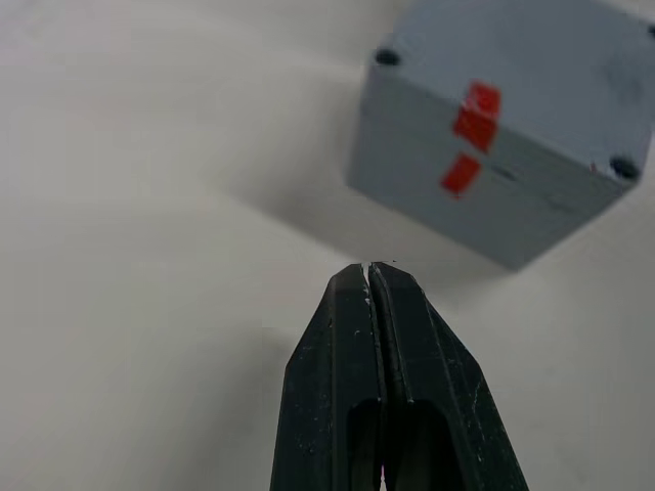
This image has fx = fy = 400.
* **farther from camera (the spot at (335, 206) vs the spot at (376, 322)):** The spot at (335, 206).
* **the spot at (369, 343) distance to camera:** 0.06 metres.
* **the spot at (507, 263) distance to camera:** 0.15 metres.
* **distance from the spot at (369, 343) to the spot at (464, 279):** 0.10 metres.
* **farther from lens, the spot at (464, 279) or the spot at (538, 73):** The spot at (464, 279).
